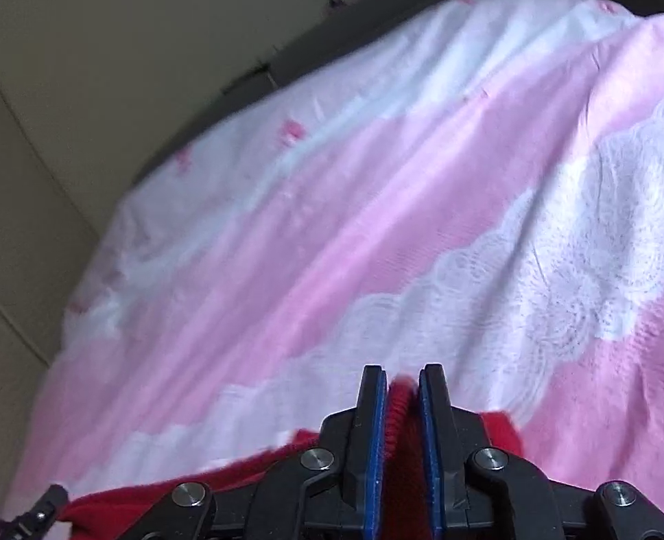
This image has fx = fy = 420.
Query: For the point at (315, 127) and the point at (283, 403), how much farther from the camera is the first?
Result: 10.4 in.
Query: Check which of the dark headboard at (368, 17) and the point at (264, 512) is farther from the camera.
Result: The dark headboard at (368, 17).
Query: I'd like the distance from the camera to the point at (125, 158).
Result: 82.2 in.
